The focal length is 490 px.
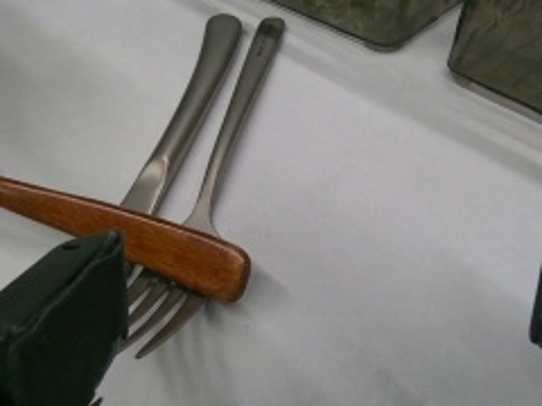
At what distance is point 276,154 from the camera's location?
0.605 feet

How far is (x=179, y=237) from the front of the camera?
14.6 cm

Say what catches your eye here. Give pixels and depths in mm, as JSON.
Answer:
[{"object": "steel fork", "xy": [177, 161], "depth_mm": 182}]

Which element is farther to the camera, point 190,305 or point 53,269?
point 190,305

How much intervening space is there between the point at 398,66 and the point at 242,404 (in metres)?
0.16

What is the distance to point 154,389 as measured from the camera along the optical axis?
0.13 metres

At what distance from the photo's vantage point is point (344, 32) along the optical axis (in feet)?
0.78

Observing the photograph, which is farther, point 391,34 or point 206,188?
point 391,34

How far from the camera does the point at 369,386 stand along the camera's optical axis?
124mm

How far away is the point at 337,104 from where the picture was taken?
20.2cm

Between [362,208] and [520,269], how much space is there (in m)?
0.05

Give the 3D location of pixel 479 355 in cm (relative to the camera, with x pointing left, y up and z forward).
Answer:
(-5.5, -4.0, 12.7)

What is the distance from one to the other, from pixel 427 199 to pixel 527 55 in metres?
0.07

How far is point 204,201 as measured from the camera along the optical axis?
6.62 inches

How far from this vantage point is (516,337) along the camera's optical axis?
0.13 m

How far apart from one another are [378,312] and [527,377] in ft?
0.13

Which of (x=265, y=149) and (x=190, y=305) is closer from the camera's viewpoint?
(x=190, y=305)

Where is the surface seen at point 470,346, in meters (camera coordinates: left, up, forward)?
(-0.054, -0.038, 0.129)
